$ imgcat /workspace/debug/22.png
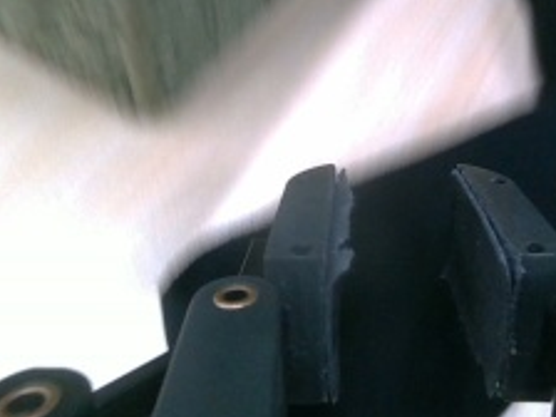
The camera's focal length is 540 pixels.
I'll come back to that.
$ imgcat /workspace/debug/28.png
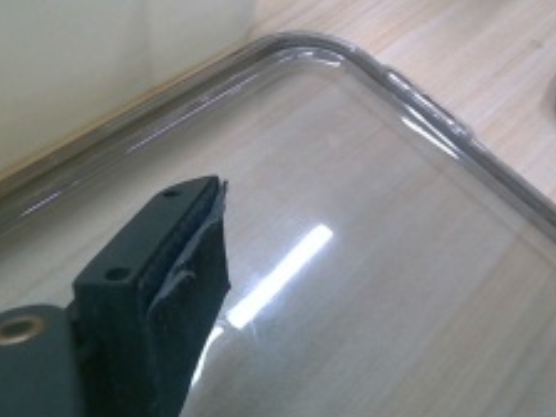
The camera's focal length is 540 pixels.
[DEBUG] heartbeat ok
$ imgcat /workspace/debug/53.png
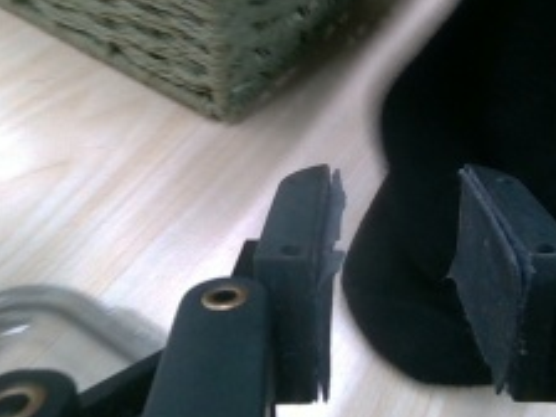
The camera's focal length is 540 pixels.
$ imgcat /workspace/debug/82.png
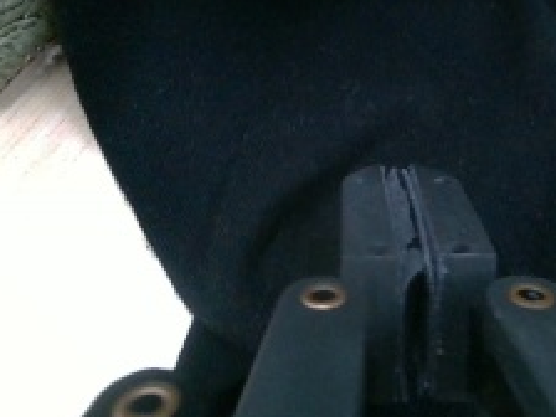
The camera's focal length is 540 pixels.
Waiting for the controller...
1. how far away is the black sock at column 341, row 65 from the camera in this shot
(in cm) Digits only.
11.7
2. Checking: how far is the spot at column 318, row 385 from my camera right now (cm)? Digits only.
5.6
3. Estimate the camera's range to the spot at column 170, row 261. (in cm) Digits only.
10.0
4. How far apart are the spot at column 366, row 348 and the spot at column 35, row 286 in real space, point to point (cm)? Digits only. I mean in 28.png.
8.6
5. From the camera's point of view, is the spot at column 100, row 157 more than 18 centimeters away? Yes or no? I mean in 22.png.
No.
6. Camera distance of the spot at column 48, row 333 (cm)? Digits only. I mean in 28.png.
6.7
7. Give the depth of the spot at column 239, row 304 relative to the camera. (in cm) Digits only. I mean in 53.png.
7.2
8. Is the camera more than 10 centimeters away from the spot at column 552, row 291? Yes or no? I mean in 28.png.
Yes.
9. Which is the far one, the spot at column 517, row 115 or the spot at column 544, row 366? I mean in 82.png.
spot at column 517, row 115
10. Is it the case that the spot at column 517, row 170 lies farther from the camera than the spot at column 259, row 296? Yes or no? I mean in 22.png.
Yes.
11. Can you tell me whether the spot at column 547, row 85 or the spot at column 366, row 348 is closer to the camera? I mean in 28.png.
spot at column 366, row 348
